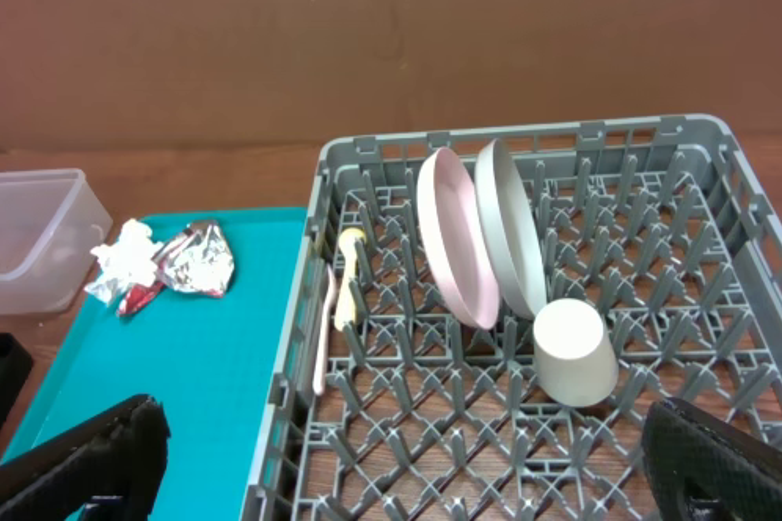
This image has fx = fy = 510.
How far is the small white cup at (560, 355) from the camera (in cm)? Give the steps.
Actual size ≈ 6.6 cm
Edges: (533, 363), (609, 343)
Size in pixels = sqrt((609 - 533)^2 + (363 - 343)^2) = 79 px
Depth = focal length * actual size / size in pixels = 510 * 6.6 / 79 = 42.6 cm
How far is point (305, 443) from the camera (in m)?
0.488
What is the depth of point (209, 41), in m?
0.706
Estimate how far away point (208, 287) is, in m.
0.641
